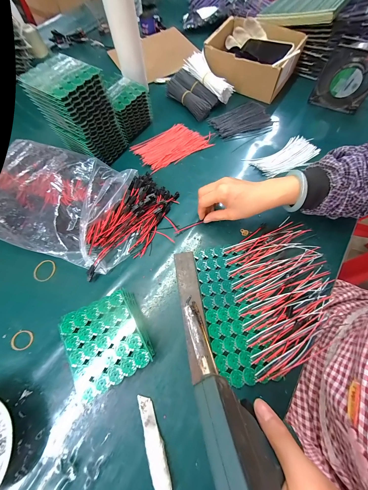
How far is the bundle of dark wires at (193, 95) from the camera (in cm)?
52.3
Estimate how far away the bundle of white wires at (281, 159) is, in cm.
44.2
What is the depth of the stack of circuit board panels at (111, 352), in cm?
28.3
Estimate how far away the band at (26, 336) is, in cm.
30.5
